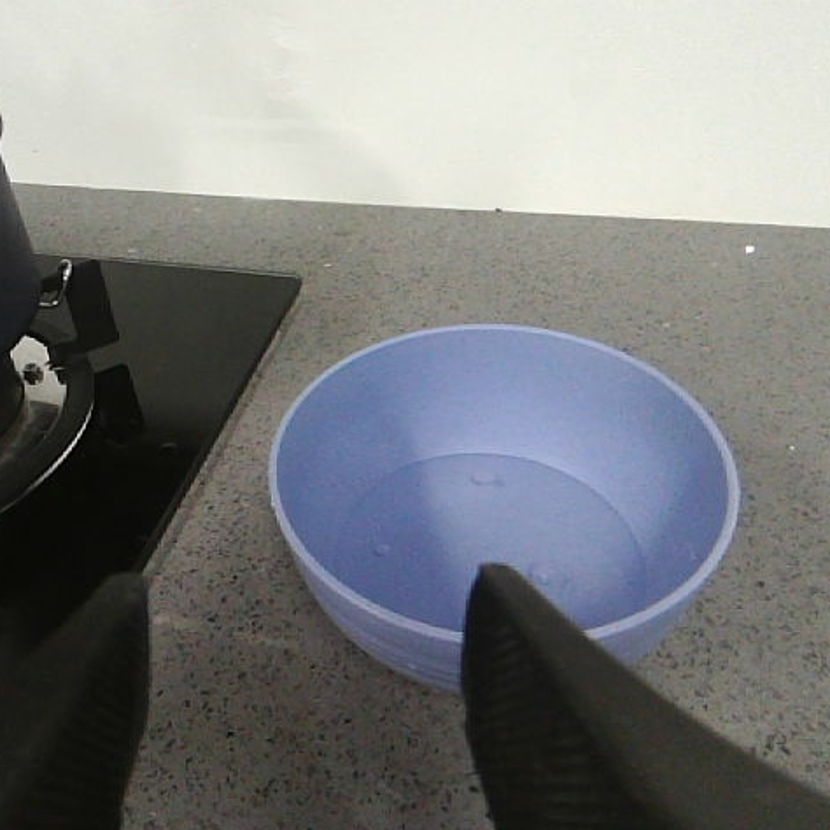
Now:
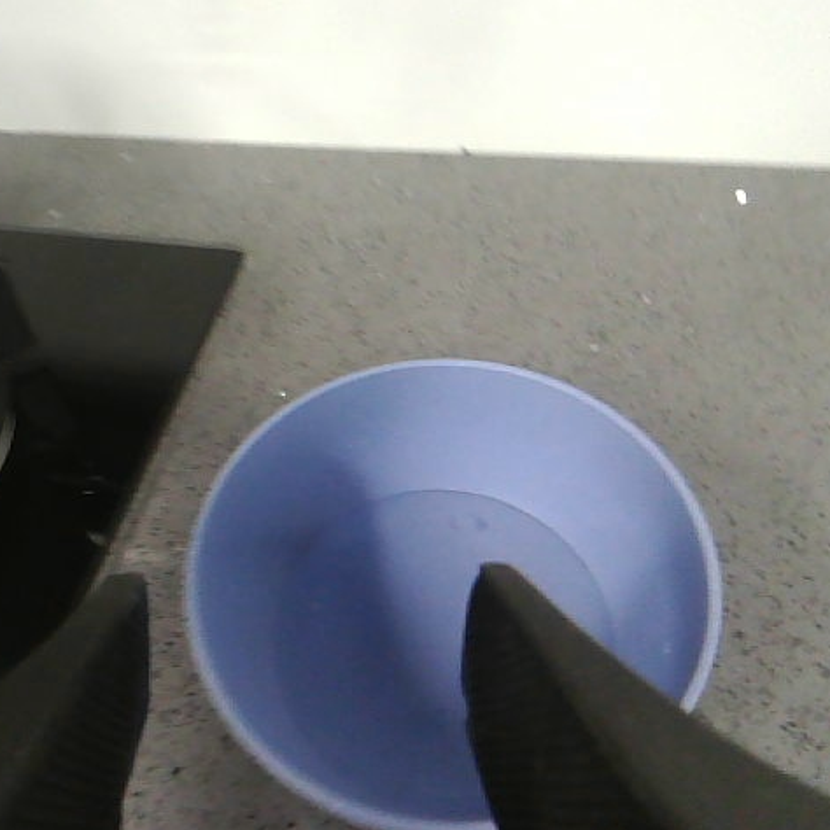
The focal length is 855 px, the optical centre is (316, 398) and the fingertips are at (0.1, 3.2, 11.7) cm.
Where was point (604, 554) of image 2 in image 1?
[634, 500]
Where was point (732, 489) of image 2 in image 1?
[750, 471]
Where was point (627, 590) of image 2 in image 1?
[657, 527]
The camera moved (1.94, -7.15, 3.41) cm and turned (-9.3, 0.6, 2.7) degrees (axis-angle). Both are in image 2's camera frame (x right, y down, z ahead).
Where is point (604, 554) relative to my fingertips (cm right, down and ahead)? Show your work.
Same point in image 1: (634, 500)
Lens distortion: small
With the camera's turn undone = (634, 500) rotated by (9.3, -0.6, -2.7) degrees = (624, 346)
Parallax in y = 346 - 554 = -208 px
Pixels from centre = 346 - 398 = -52 px
Depth = (focal length × move down - pixels from centre × move ahead) / parallax = (855 × (-7.15) - (-52) × 3.41) / (-208) = (-6113.25 - (-177.32)) / (-208) = -5935.93 / (-208) = 28.5 cm
Right of the camera = (x - centre x) × depth / focal length = (604 - 316) × 28.5 / 855 = 9.6 cm
Down from the camera = (y - centre y) × depth / focal length = (554 - 398) × 28.5 / 855 = 5.2 cm
From the fingertips = (right, down, depth) - fingertips = (9.6, 5.2, 28.5) - (0.1, 3.2, 11.7) = (9.5, 2.0, 16.8) cm
Between the fingers? no
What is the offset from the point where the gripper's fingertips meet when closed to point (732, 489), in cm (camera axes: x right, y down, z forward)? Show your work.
Same point in image 1: (750, 471)
Lens distortion: small
With the camera's turn undone = (750, 471) rotated by (9.3, -0.6, -2.7) degrees = (739, 312)
Parallax in y = 312 - 489 = -177 px
Pixels from centre = 312 - 398 = -86 px
Depth = (focal length × move down - pixels from centre × move ahead) / parallax = (855 × (-7.15) - (-86) × 3.41) / (-177) = (-6113.25 - (-293.26)) / (-177) = -5819.99 / (-177) = 32.9 cm
Right of the camera = (x - centre x) × depth / focal length = (732 - 316) × 32.9 / 855 = 16.0 cm
Down from the camera = (y - centre y) × depth / focal length = (489 - 398) × 32.9 / 855 = 3.5 cm
From the fingertips = (right, down, depth) - fingertips = (16.0, 3.5, 32.9) - (0.1, 3.2, 11.7) = (15.9, 0.3, 21.2) cm
Between the fingers? no
